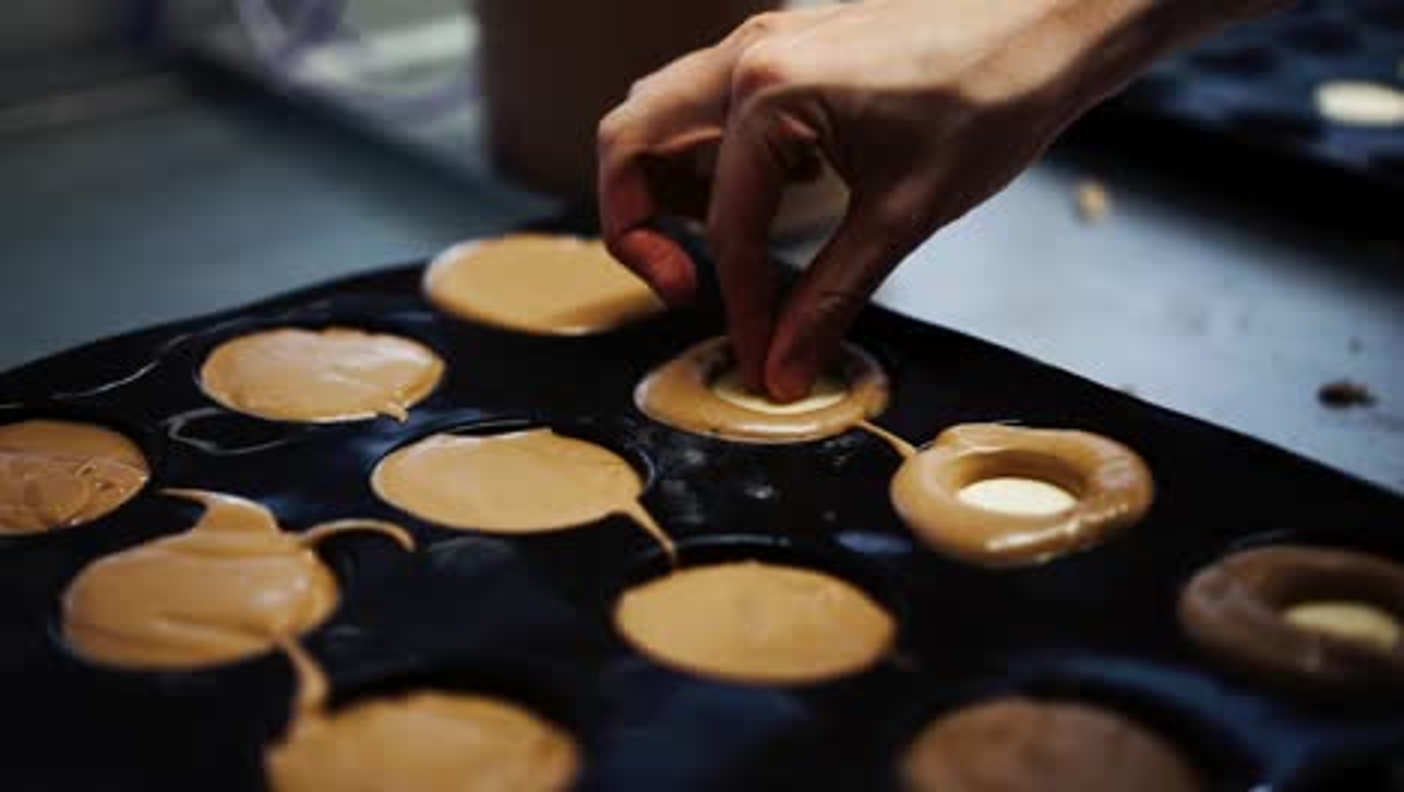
What's the distance from my viewpoint to the point at x=79, y=412? Report lengths in centimetres. Just the number. -> 69.6
What's the distance from my viewpoint to the white chocolate disc at pixel x=766, y=406? Report lengths in centimetres. Just the number. -> 70.4
What's the distance from my viewpoint to the point at x=1228, y=202? Report lengths in centimetres. Just the number. -> 91.4
What's the distance from my viewpoint to the point at x=1213, y=601? Report lengths in centimetres. Just the number. -> 61.1
What's the distance from my viewpoint to the point at x=712, y=367? Report lengths in centimetres. Just the number. -> 72.5
Distance of the white chocolate disc at pixel x=766, y=406 relative to the point at x=1228, y=202? Report lengths in centimetres. Just the number. -> 28.1
